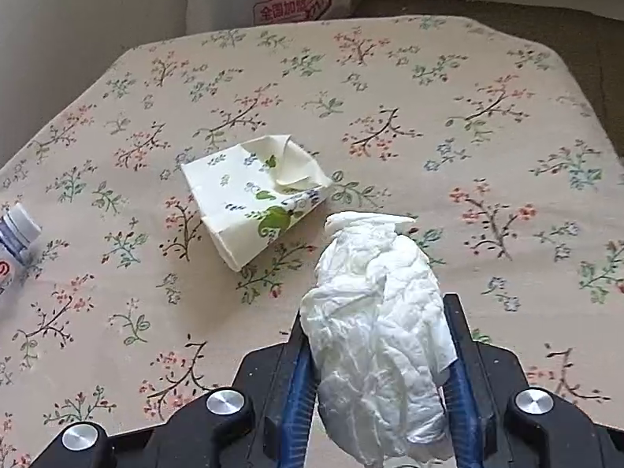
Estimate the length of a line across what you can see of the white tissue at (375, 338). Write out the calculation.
Real span: about 2.9 cm
Edge pixels: (312, 352), (447, 324)
Span in pixels = sqrt((447 - 312)^2 + (352 - 324)^2) = 138 px
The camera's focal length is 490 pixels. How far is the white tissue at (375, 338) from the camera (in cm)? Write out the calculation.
Depth = focal length * real span / span in pixels = 490 * 2.9 / 138 = 10.3 cm
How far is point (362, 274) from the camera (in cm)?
11.1
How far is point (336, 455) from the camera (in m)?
0.21
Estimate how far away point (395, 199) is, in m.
0.31
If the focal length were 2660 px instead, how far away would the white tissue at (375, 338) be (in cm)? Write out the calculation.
Depth = focal length * real span / span in pixels = 2660 * 2.9 / 138 = 55.9 cm
